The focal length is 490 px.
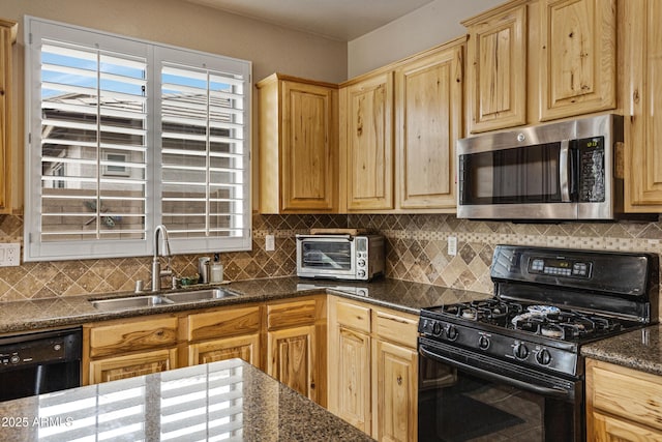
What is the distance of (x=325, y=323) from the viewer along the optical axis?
3.06 metres

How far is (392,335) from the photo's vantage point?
2.56 m

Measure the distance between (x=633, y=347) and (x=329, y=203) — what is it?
215 centimetres

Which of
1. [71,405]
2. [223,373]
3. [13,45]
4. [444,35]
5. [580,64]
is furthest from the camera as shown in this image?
[444,35]

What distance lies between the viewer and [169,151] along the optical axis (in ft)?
10.1

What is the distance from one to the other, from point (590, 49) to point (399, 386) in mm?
1782

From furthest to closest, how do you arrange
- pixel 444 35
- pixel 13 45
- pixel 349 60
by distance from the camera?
1. pixel 349 60
2. pixel 444 35
3. pixel 13 45

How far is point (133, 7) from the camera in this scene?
3000 mm

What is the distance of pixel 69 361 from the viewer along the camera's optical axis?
7.30 feet

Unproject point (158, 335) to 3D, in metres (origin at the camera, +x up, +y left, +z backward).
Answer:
(-0.58, 0.87, -2.48)

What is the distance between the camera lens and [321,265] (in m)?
3.37

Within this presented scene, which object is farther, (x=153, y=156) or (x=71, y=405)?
(x=153, y=156)

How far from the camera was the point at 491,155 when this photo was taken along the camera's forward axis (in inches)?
93.7

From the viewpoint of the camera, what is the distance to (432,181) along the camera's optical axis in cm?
276

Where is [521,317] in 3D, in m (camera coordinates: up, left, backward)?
(-0.41, -0.81, -2.07)

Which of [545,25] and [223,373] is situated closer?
[223,373]

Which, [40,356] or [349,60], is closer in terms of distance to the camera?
[40,356]

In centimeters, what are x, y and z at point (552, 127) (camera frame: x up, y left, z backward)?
(40, -95, -211)

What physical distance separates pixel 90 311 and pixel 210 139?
53.0 inches

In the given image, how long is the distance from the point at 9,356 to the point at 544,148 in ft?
8.05

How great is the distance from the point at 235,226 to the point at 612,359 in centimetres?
243

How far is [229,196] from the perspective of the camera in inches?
133

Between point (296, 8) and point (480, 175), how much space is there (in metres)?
1.76
